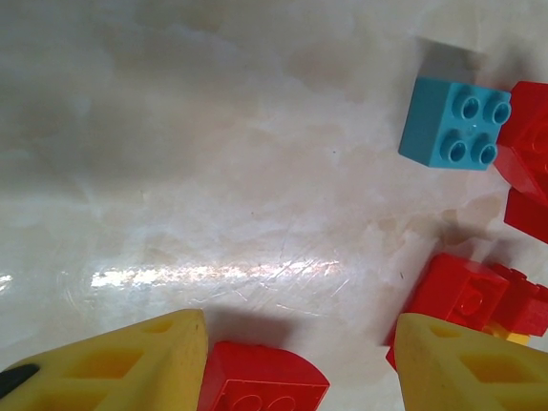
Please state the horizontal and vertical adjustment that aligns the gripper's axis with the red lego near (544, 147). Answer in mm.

To line the gripper up with the red lego near (544, 147) in its own frame, it should move 103 millimetres to the right and 20 millimetres up.

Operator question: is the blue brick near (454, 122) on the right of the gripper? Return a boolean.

True

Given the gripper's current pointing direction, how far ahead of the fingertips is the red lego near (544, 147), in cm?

Only counting the approach direction, the red lego near (544, 147) is forward of the fingertip plane by 8.2 centimetres.

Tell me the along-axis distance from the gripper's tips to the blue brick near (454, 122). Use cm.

Moving straight along its axis, the tool tip reaches the level of the blue brick near (454, 122) after 6.6 centimetres.

